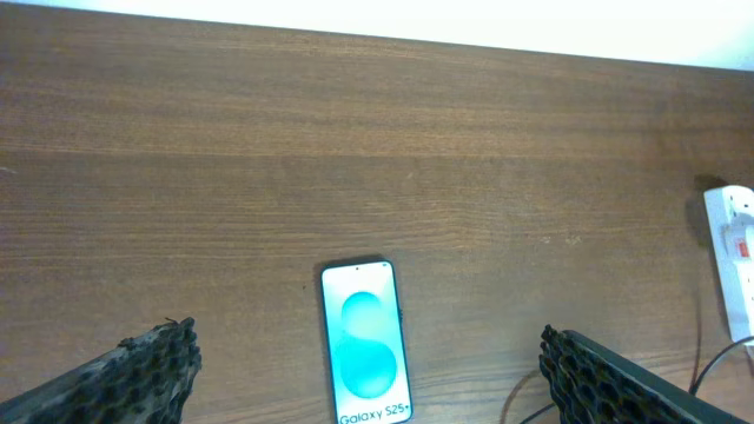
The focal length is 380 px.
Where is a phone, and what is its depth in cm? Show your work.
Position in the image: (359, 295)
Edge pixels: (329, 348), (402, 340)
Size in pixels = sqrt((402 - 329)^2 + (348 - 340)^2) = 73 px
Actual size ≈ 7.3 cm
Distance from the camera = focal length * actual size / size in pixels = 380 * 7.3 / 73 = 38.0 cm
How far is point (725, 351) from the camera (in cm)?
48.8
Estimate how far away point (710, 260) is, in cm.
51.2
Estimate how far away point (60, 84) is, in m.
0.360
